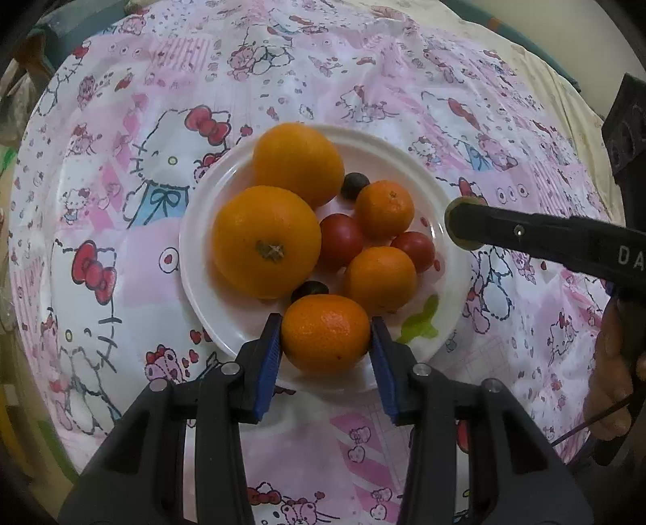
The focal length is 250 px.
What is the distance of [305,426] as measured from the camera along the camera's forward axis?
0.412 ft

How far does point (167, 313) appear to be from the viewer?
125mm

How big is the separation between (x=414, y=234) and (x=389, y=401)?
117 millimetres

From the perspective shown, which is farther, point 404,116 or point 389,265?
point 404,116

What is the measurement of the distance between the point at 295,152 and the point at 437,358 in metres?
0.163

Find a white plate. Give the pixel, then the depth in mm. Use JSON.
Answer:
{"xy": [242, 324], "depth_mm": 132}

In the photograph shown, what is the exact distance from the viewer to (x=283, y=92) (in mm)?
202

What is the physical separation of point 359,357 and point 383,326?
18mm

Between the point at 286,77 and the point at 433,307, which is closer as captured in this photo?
the point at 433,307

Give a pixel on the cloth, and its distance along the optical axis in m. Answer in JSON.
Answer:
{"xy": [364, 80], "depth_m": 0.240}

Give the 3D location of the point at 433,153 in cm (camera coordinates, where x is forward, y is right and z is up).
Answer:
(21.2, 10.7, 10.4)

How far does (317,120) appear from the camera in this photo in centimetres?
20.7

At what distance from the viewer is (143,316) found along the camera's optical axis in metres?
0.118

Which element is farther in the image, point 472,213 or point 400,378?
point 472,213

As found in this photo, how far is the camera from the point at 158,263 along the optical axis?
0.441ft

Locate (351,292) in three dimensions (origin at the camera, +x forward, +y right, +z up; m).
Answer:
(0.139, 0.015, -0.019)

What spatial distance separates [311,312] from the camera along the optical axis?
10.3 centimetres

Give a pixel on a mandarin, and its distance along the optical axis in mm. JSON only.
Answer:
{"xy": [324, 336], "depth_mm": 97}

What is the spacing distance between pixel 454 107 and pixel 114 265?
0.406m

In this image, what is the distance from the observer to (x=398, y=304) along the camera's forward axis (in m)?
0.140
